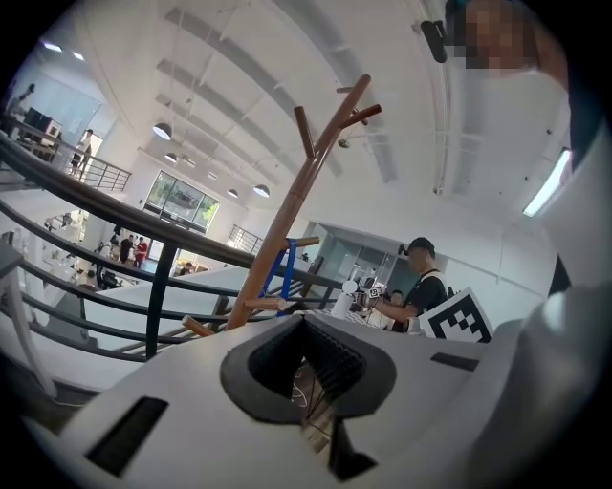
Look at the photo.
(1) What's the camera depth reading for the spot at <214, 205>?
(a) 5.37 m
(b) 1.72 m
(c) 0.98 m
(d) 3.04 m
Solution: (a)
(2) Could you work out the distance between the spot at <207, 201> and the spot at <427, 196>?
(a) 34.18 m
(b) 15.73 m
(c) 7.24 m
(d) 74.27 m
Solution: (c)
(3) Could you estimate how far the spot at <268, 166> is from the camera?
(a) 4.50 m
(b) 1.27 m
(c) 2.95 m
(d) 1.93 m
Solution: (a)
